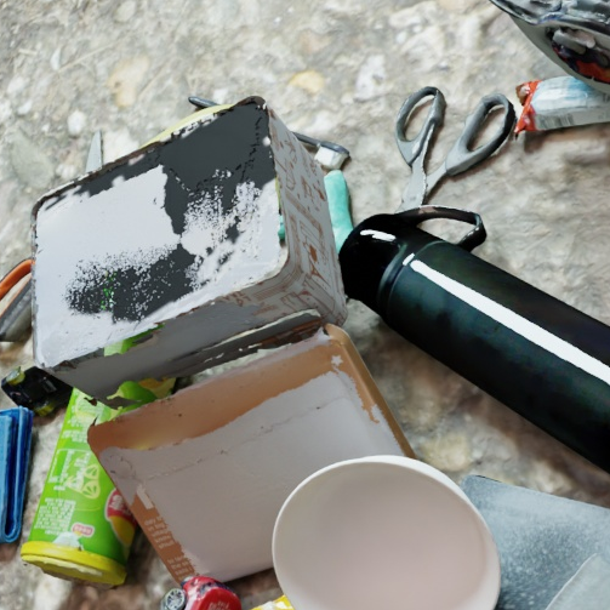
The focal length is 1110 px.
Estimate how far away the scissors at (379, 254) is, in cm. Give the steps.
Edge pixels: (444, 94), (354, 299)
Physical span across the view ~ 15.2 cm
Span in pixels = sqrt((444 - 354)**2 + (299 - 94)**2) = 224 px
Distance from the camera = focal length * physical span / span in pixels = 1110 * 15.2 / 224 = 75.3 cm
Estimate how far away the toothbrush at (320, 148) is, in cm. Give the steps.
Edge pixels: (195, 95), (345, 165)
Physical span across the view ~ 12.7 cm
Span in pixels = sqrt((345 - 195)**2 + (165 - 95)**2) = 166 px
Distance from the camera = focal length * physical span / span in pixels = 1110 * 12.7 / 166 = 84.9 cm
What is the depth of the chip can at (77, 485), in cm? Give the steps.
Edge pixels: (125, 383), (73, 581)
Physical span across the view ~ 14.1 cm
Span in pixels = sqrt((125 - 73)**2 + (581 - 383)**2) = 205 px
Distance from the camera = focal length * physical span / span in pixels = 1110 * 14.1 / 205 = 76.3 cm
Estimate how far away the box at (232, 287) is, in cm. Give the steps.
Edge pixels: (64, 185), (270, 567)
Physical span across the view ~ 25.8 cm
Span in pixels = sqrt((270 - 64)**2 + (567 - 185)**2) = 434 px
Distance from the camera = focal length * physical span / span in pixels = 1110 * 25.8 / 434 = 66.0 cm
